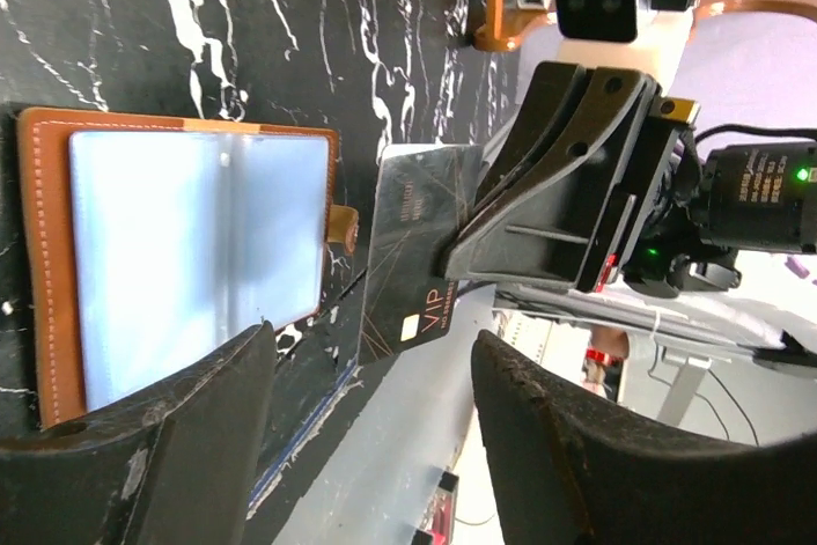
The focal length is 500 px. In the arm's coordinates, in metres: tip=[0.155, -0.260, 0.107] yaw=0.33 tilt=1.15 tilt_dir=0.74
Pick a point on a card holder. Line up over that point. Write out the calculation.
Card holder: pixel (46, 125)
Going straight down, the gripper lands at: (159, 271)
Gap right in the picture: about -0.023 m
Gap up in the picture: about 0.057 m
Picture right, in the arm's axes = (cos(yaw), sin(yaw)) = (cos(0.33), sin(0.33)) = (0.946, 0.324)
Picture up, in the arm's axes = (-sin(yaw), cos(yaw)) = (-0.324, 0.946)
Move = gap right * picture right + gap up * picture up = -0.023 * (0.946, 0.324) + 0.057 * (-0.324, 0.946) = (-0.040, 0.046) m
Goal = tip + move = (0.155, -0.260) + (-0.040, 0.046) = (0.115, -0.214) m
Distance to move = sqrt((-0.040)^2 + 0.046^2) = 0.061 m
Lined up already (within 0.02 m)? 0.061 >= 0.02, so no
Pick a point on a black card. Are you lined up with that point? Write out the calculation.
Black card: pixel (427, 174)
Going straight down, the gripper lands at: (159, 271)
Gap right in the picture: about 0.056 m
Gap up in the picture: about 0.031 m
Picture right, in the arm's axes = (cos(yaw), sin(yaw)) = (cos(0.33), sin(0.33)) = (0.946, 0.324)
Picture up, in the arm's axes = (-sin(yaw), cos(yaw)) = (-0.324, 0.946)
Move = gap right * picture right + gap up * picture up = 0.056 * (0.946, 0.324) + 0.031 * (-0.324, 0.946) = (0.043, 0.047) m
Goal = tip + move = (0.155, -0.260) + (0.043, 0.047) = (0.198, -0.213) m
Distance to move = sqrt(0.043^2 + 0.047^2) = 0.064 m
Lined up (within 0.02 m)? 0.064 >= 0.02, so no
